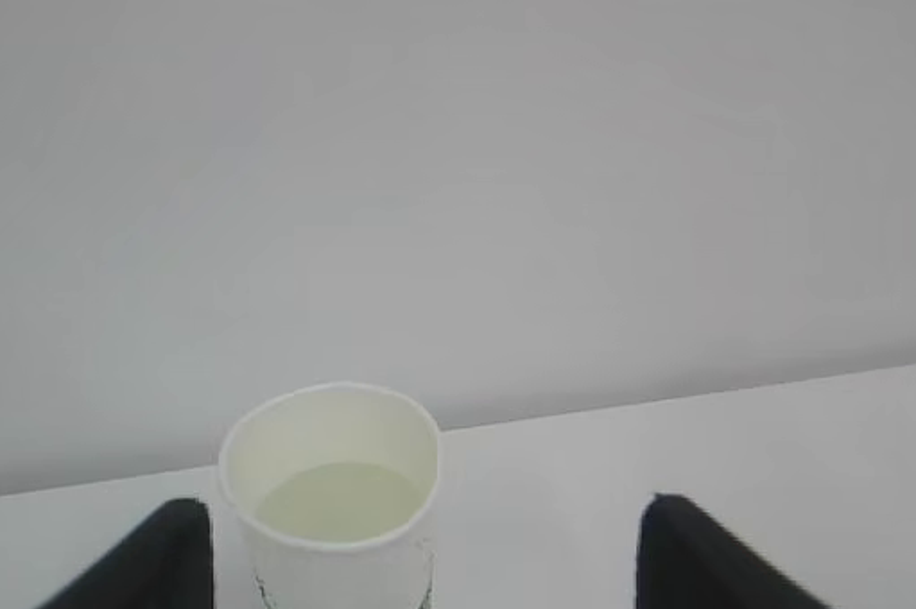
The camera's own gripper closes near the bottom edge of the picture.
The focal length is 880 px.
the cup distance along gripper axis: 142 millimeters
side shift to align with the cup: left by 24 millimeters
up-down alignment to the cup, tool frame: down by 114 millimeters
